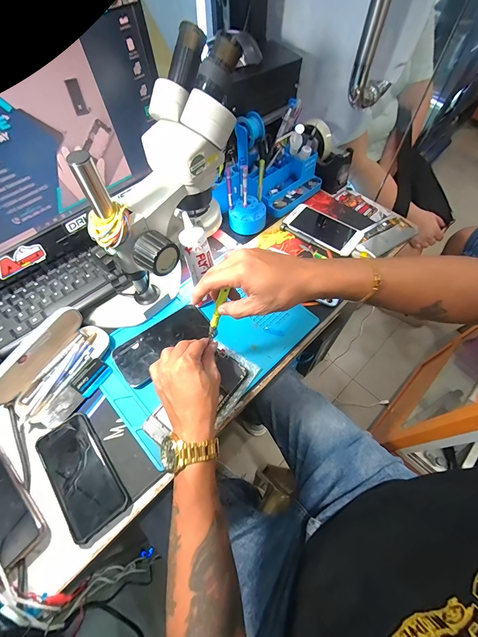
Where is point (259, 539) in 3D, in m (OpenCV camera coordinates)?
(0.036, 0.376, 0.498)

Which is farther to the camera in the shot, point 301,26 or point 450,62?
point 450,62

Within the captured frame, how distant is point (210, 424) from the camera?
1.169ft

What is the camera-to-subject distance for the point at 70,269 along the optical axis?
1.639ft

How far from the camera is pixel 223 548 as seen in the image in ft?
1.04

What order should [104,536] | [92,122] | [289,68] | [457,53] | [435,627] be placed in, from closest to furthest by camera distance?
[435,627], [104,536], [92,122], [289,68], [457,53]

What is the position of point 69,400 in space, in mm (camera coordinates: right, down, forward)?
(-251, 121, 433)

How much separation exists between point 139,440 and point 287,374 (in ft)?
1.10

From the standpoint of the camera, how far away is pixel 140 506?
0.38m

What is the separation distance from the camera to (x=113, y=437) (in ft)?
1.37

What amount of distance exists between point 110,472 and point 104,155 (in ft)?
1.49

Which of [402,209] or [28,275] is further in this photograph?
[402,209]

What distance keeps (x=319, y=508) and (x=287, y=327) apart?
0.31m

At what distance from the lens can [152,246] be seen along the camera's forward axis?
0.37m

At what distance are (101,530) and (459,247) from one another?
1.11 meters

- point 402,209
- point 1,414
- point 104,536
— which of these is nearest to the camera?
point 104,536

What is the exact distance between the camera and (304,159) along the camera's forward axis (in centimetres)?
62.9

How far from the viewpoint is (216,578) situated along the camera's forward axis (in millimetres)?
297

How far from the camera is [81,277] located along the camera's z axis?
49.0 centimetres

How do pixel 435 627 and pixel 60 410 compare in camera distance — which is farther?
pixel 60 410

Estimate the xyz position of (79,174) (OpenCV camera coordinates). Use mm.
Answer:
(-168, -152, 309)

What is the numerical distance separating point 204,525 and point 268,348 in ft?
0.84

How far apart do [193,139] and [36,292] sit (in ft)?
1.13
